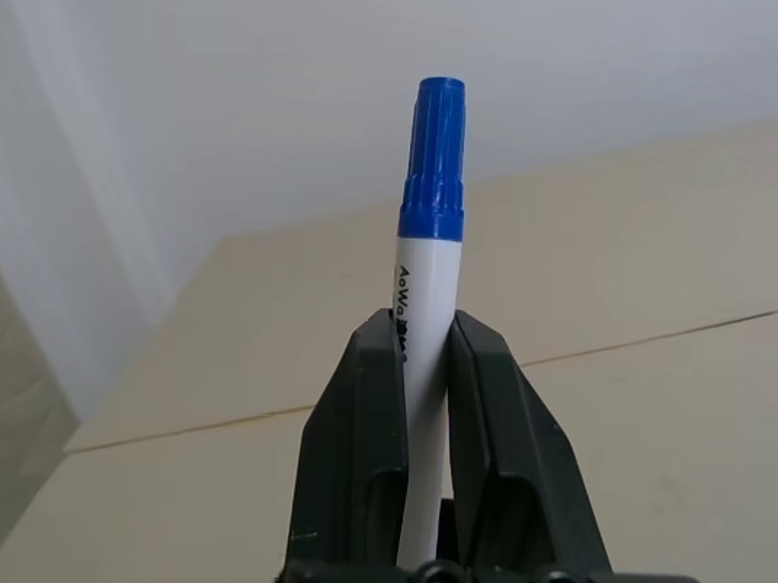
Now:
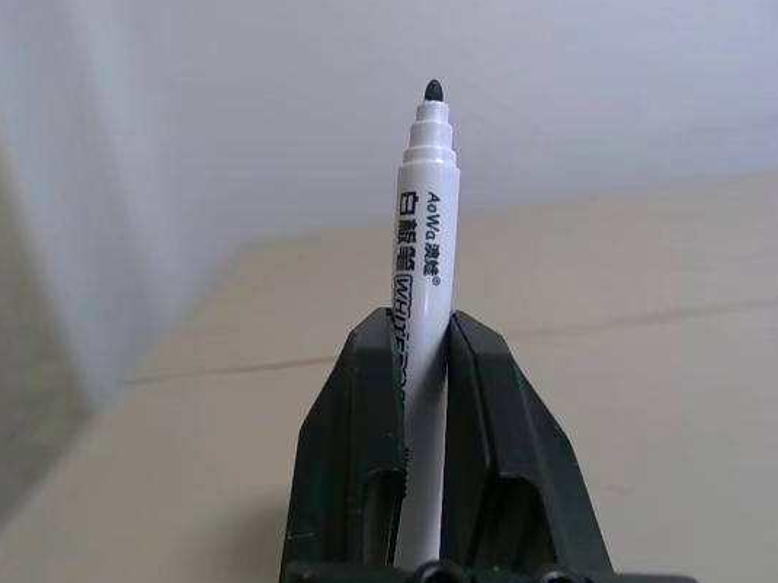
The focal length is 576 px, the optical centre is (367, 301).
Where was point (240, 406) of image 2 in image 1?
[204, 491]
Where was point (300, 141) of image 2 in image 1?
[277, 133]
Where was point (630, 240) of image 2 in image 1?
[671, 222]
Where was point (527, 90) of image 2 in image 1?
[531, 49]
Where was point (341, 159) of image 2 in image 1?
[325, 149]
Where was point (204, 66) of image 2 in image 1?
[160, 58]
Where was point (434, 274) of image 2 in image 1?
moved
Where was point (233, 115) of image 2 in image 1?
[199, 111]
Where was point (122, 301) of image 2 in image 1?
[104, 327]
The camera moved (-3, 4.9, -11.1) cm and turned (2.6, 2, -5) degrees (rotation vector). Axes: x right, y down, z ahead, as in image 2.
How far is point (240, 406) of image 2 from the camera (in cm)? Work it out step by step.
Match in image 1: (204, 491)
Lens distortion: small
Without the rotation = (204, 491) rotated by (-2.6, -2, 5) degrees = (162, 506)
Disparity in y = 506 − 406 = 100 px
Pixels from centre = 506 − 301 = 205 px
Depth = (focal length × move down − pixels from centre × move ahead) ÷ disparity = (576 × 4.9 − 205 × (-11.1)) ÷ 100 = (2822.4 − (-2275.5)) ÷ 100 = 5097.9 ÷ 100 = 51.0 cm
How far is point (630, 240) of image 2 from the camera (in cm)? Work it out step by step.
Match in image 1: (671, 222)
Lens distortion: small
Without the rotation = (671, 222) rotated by (-2.6, -2, 5) degrees = (649, 275)
Disparity in y = 275 − 240 = 35 px
Pixels from centre = 275 − 301 = -26 px
Depth = (focal length × move down − pixels from centre × move ahead) ÷ disparity = (576 × 4.9 − (-26) × (-11.1)) ÷ 35 = (2822.4 − 288.6) ÷ 35 = 2533.8 ÷ 35 = 72.4 cm
